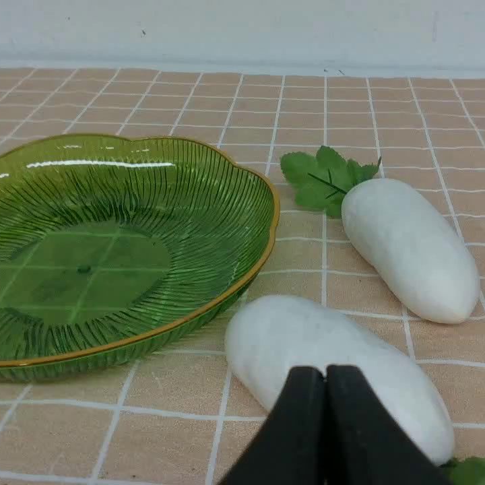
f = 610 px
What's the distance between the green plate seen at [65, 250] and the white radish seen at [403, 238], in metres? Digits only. 0.228
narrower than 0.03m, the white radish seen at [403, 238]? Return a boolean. False
